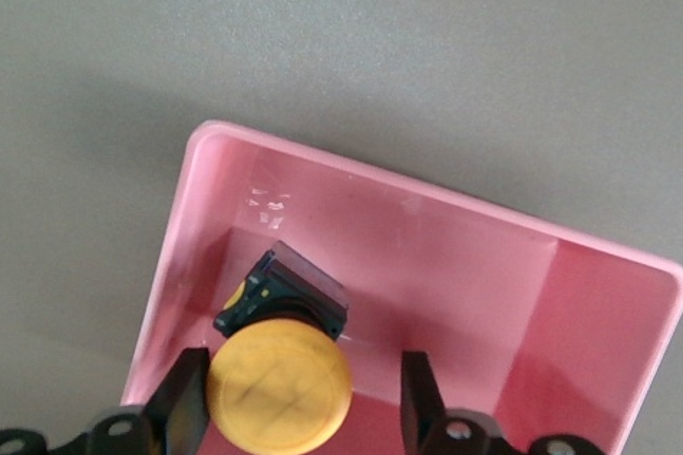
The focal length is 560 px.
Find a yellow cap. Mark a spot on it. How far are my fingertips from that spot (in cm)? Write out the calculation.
Where the fingertips would meet: at (308, 381), depth: about 16.4 cm
Yellow cap: at (279, 378), depth: about 14.8 cm
Ahead = object depth - fingertip depth = 14.8 - 16.4 = -1.6 cm
Right of the fingertips: about -0.7 cm
Down from the fingertips: about -0.6 cm
Straight-line distance = sqrt(ahead^2 + right^2 + down^2) = sqrt((-1.6)^2 + (-0.7)^2 + (-0.6)^2) = 1.8 cm
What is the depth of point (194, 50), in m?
0.211
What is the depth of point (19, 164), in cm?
21.7
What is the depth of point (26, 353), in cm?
23.0
